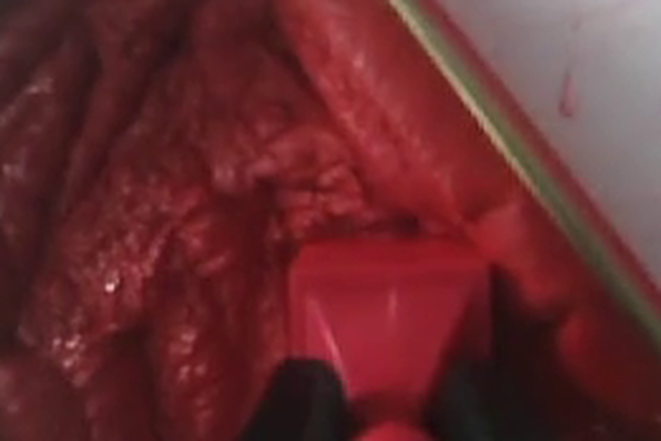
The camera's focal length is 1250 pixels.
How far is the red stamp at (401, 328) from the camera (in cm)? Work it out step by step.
Actual span ≈ 1.8 cm
Opposite edges: (289, 328), (490, 328)
Span in pixels = 490 - 289 = 201 px
Depth = focal length * actual span / span in pixels = 1250 * 1.8 / 201 = 11.2 cm
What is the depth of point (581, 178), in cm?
14.8
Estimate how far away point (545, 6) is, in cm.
14.7
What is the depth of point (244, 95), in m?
0.138
